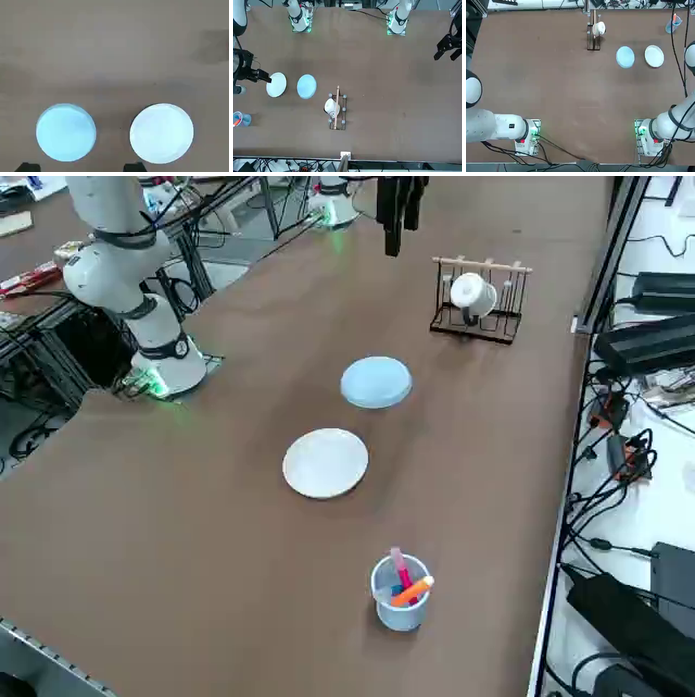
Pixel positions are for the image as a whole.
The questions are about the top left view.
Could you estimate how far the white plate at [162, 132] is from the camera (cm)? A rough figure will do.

around 57 cm

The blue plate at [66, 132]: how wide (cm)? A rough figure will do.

around 17 cm

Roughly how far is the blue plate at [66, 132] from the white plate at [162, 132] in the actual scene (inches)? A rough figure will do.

around 11 in

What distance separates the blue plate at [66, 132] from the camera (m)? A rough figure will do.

around 0.54 m

